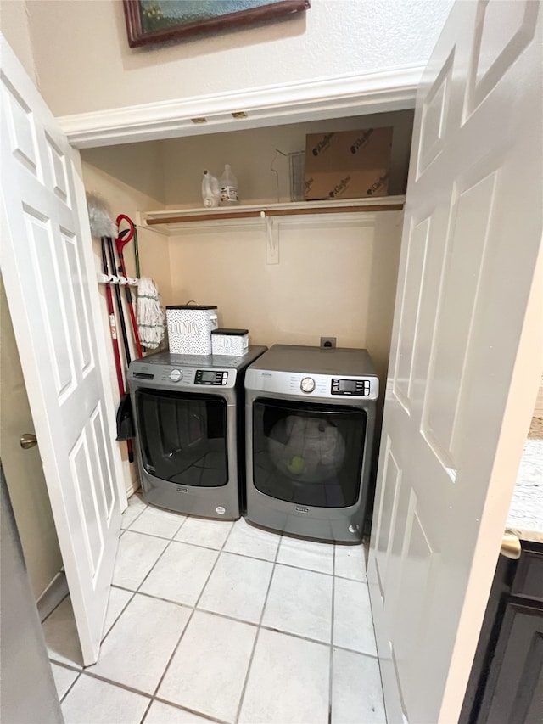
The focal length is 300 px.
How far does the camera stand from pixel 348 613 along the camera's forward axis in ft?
4.22

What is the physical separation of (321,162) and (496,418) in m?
1.71

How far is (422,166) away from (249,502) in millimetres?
1697

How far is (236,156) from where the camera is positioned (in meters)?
2.03

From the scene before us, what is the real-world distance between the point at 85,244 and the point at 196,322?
2.17 ft

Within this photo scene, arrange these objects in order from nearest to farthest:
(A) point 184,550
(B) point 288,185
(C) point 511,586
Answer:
(C) point 511,586, (A) point 184,550, (B) point 288,185

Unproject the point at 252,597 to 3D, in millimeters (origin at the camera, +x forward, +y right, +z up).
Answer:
(1347, -86, -1060)

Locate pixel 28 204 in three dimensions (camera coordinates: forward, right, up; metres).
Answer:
(0.86, -0.70, 0.45)

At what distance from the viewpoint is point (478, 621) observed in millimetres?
511

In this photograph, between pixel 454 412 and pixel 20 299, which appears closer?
pixel 454 412

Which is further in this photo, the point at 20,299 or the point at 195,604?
the point at 195,604

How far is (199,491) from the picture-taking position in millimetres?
1726

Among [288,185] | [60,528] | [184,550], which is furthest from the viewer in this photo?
[288,185]

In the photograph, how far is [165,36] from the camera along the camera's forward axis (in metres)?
0.99

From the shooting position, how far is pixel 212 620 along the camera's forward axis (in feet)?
4.10

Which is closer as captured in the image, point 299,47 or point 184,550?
point 299,47

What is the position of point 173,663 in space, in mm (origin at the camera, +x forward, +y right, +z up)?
(1106, -363, -1116)

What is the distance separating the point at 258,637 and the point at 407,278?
1488mm

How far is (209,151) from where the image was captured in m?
2.06

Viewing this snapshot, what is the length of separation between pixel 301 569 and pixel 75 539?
104cm

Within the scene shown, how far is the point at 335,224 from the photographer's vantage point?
191 centimetres

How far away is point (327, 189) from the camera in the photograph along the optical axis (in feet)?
5.52

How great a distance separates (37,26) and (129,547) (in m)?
2.30
